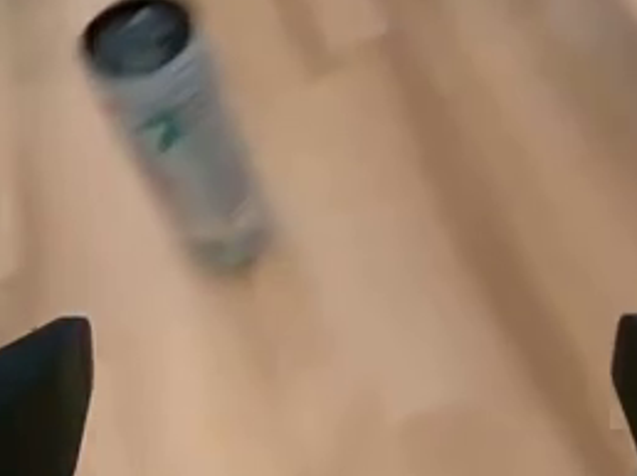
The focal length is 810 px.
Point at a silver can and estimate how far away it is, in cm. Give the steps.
Pixel: (149, 57)
Opposite edges: (136, 157), (226, 109)
Span in the image = √((226 − 136)² + (157 − 109)²) = 102 px
Real span ≈ 4.7 cm
Depth = focal length × real span ÷ span in the image = 810 × 4.7 ÷ 102 = 37.3 cm
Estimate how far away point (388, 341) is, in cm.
41.7
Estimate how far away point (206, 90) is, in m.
0.362
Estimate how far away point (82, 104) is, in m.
0.570
